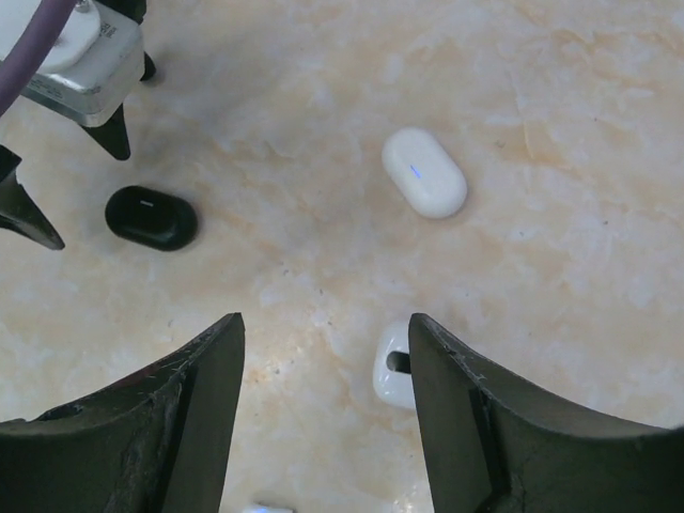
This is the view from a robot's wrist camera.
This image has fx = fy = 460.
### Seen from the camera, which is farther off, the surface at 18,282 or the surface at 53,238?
surface at 18,282

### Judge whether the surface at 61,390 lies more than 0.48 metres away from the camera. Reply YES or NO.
NO

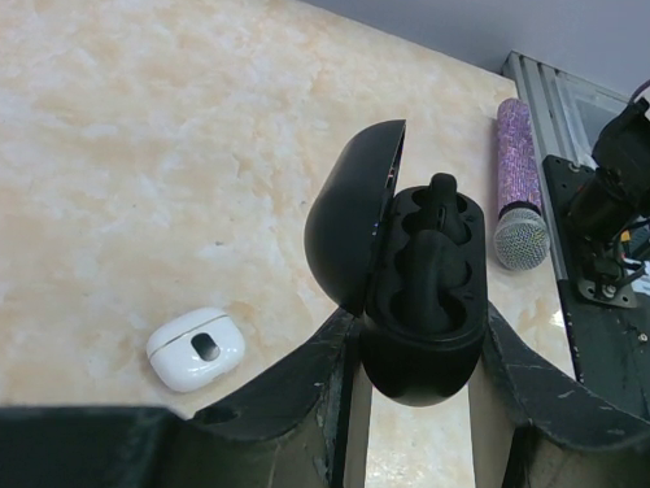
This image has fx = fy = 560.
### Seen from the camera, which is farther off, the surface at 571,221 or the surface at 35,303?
surface at 571,221

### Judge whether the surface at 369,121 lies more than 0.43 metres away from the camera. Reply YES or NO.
YES

